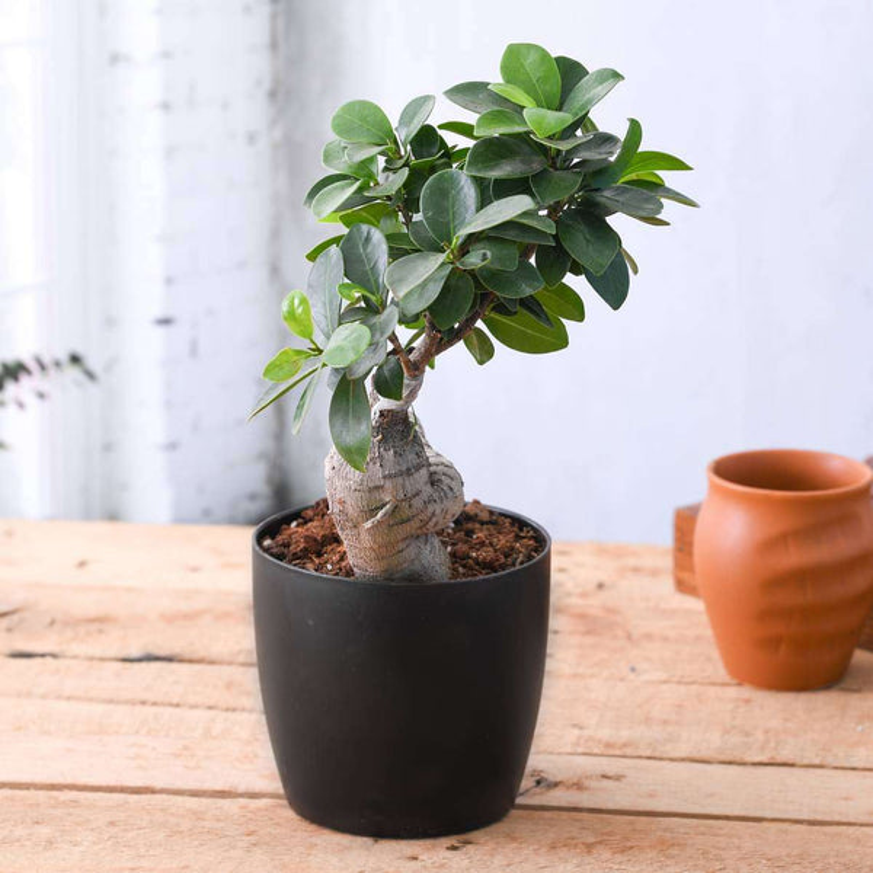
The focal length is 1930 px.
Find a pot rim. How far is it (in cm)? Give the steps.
Position in the image: (397, 582)
Endpoints: (255, 553), (546, 556)
Span in pixels = √((546 − 255)² + (556 − 553)²) = 291 px
Real span ≈ 13.4 cm
Distance from the camera = focal length × real span / span in pixels = 1930 × 13.4 / 291 = 88.9 cm
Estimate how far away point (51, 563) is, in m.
1.17
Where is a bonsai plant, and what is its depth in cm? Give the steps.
Position in the image: (381, 463)
Endpoints: (358, 830), (515, 44)
Span in pixels = √((515 − 358)² + (830 − 44)²) = 802 px
Real span ≈ 33.7 cm
Distance from the camera = focal length × real span / span in pixels = 1930 × 33.7 / 802 = 81.1 cm
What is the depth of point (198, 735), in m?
0.95
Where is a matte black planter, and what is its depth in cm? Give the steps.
Position in the image: (399, 693)
Endpoints: (259, 664), (536, 719)
Span in pixels = √((536 − 259)² + (719 − 664)²) = 282 px
Real span ≈ 12.2 cm
Distance from the camera = focal length × real span / span in pixels = 1930 × 12.2 / 282 = 83.5 cm
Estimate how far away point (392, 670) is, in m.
0.82
